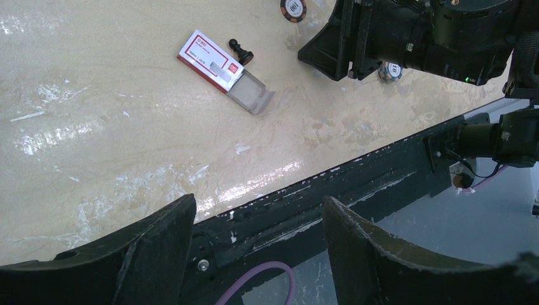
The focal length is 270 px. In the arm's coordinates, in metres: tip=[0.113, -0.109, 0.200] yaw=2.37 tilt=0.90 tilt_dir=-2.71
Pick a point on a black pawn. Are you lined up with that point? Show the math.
Black pawn: at (246, 55)
Spot straight below the gripper: (197, 171)
Gap right in the image ≈ 0.053 m
Gap up in the image ≈ 0.138 m
Image right, in the arm's axes = (cos(yaw), sin(yaw)) = (cos(2.37), sin(2.37)) = (-0.717, 0.697)
Image up, in the arm's axes = (-sin(yaw), cos(yaw)) = (-0.697, -0.717)
Move = gap right · image right + gap up · image up = 0.053 · (-0.717, 0.697) + 0.138 · (-0.697, -0.717) = (-0.134, -0.062) m
New position = tip + move = (0.113, -0.109) + (-0.134, -0.062) = (-0.021, -0.171) m
Distance to move = √((-0.134)² + (-0.062)²) = 0.148 m
Lined up (within 0.02 m)? 0.148 ≥ 0.02, so no
